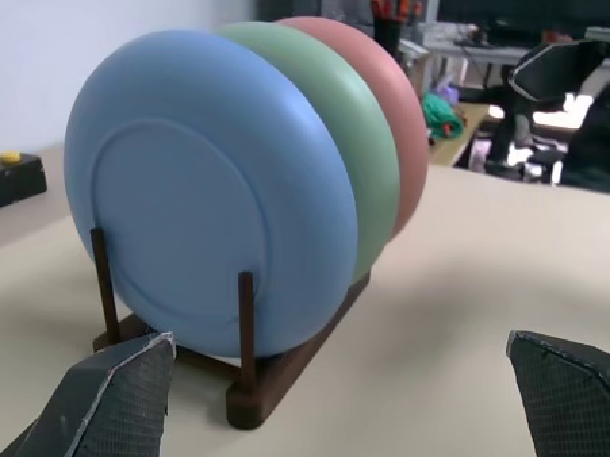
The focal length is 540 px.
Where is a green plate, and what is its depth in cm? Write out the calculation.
Pixel: (333, 85)
Endpoints: (275, 25), (390, 236)
Apparent size = sqrt((390 - 275)**2 + (236 - 25)**2) = 240 px
Physical size ~ 14.4 cm
Depth = focal length * physical size / apparent size = 540 * 14.4 / 240 = 32.4 cm
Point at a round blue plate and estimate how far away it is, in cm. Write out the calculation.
Pixel: (206, 169)
Endpoints: (114, 54), (309, 337)
Apparent size = sqrt((309 - 114)**2 + (337 - 54)**2) = 344 px
Physical size ~ 17.5 cm
Depth = focal length * physical size / apparent size = 540 * 17.5 / 344 = 27.5 cm
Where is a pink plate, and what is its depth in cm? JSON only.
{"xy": [368, 58], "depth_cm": 35.2}
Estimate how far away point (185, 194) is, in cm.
26.8
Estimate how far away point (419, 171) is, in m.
0.379
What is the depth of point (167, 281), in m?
0.308
